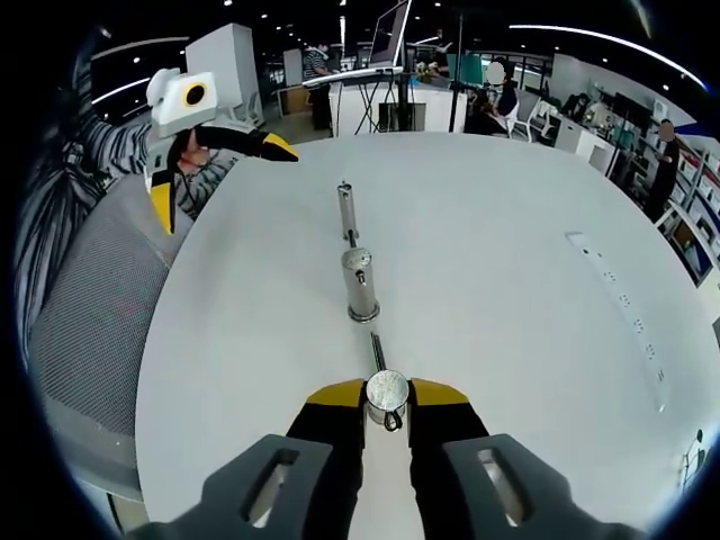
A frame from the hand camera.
Between point 306,251 and point 303,315, what's closest to the camera? point 303,315
Between point 281,401 and point 392,407, what's closest to the camera? point 392,407
does point 222,336 sit further than 8.3 centimeters away from the lens Yes
Report the depth value at point 204,149. (in centimetres) Just the number. 19.9
